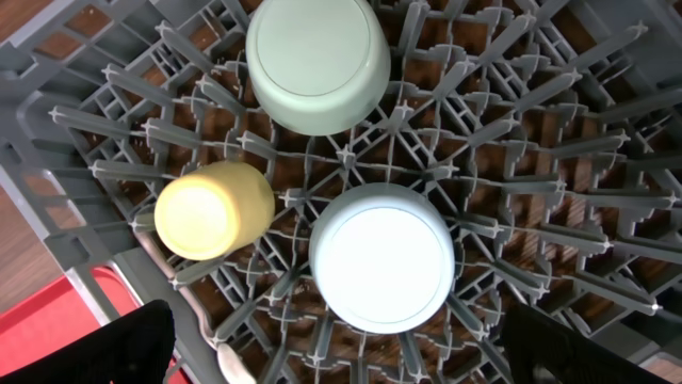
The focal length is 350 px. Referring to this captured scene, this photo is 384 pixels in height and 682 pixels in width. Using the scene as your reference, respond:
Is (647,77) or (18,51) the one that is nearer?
(18,51)

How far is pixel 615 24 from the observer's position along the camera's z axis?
296 millimetres

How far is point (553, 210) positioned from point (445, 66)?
16.9 centimetres

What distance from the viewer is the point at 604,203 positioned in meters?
0.29

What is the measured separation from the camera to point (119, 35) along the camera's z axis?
11.96 inches

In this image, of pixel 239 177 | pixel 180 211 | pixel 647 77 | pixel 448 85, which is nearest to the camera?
pixel 180 211

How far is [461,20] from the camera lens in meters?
0.32

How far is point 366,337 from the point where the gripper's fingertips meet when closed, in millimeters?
236

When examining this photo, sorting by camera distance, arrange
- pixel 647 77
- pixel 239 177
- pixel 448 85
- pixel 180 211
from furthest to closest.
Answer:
1. pixel 647 77
2. pixel 448 85
3. pixel 239 177
4. pixel 180 211

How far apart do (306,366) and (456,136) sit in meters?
0.26

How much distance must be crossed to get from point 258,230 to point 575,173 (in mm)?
294

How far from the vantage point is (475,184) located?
29.6 centimetres

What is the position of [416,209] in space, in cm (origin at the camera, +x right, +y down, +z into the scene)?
(5.4, 1.3, 24.1)

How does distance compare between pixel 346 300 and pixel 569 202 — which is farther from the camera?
pixel 569 202

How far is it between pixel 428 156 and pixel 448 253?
4.19 inches

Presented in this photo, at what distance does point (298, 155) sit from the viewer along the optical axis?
32.1cm

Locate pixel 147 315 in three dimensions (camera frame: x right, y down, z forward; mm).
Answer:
(-46, 30, 82)

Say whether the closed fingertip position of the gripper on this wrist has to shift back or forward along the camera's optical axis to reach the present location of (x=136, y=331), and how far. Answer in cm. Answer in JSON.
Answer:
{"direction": "back", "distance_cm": 1.7}

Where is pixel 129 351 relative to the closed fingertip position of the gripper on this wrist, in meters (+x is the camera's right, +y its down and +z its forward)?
(-0.046, 0.000, -0.020)

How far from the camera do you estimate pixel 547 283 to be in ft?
0.95

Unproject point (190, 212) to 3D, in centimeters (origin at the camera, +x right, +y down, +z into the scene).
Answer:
(-9.5, 1.4, 22.3)

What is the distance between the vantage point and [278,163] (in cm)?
33.2

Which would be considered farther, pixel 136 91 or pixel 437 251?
pixel 136 91

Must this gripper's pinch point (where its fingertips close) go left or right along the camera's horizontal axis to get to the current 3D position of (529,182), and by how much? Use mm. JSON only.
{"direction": "right", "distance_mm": 148}

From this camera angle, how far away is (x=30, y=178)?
275mm

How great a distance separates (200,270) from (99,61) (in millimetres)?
215

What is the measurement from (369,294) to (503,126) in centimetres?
15.2
